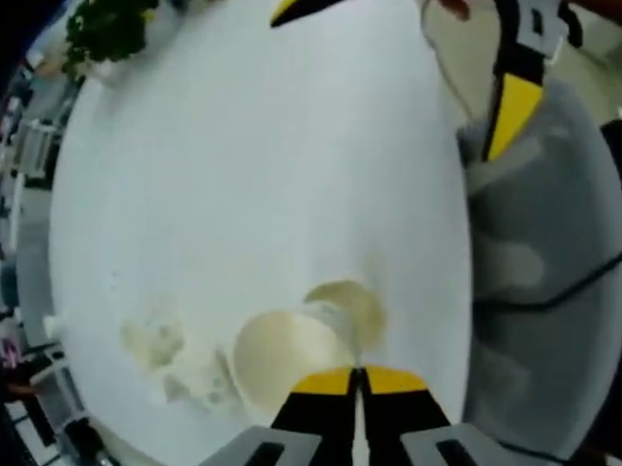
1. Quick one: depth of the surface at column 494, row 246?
approx. 253 millimeters
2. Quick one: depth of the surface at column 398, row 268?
approx. 272 millimeters
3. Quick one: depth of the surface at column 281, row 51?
approx. 328 millimeters
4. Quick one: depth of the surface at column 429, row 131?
approx. 271 millimeters
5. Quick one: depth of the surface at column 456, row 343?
approx. 248 millimeters
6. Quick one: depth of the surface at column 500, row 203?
approx. 242 millimeters
